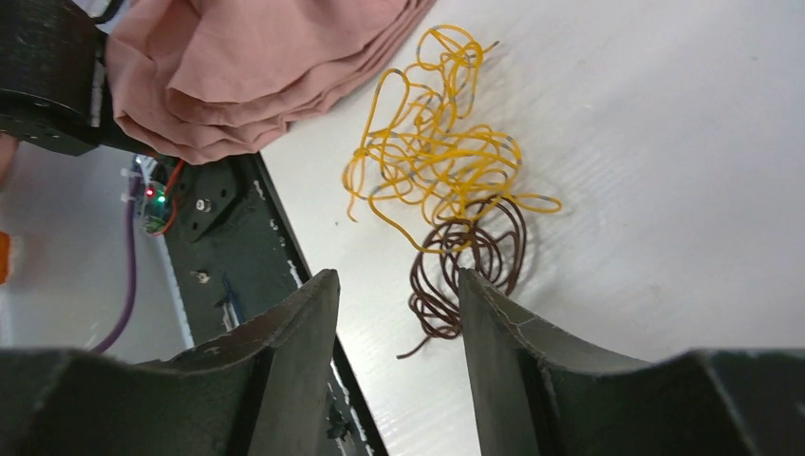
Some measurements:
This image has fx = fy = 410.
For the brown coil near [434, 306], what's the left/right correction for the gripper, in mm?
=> 18 right
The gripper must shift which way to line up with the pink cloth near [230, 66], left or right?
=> left
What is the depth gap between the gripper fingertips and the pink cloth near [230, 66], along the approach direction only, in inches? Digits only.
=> 8
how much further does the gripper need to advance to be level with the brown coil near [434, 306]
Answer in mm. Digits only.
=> 18
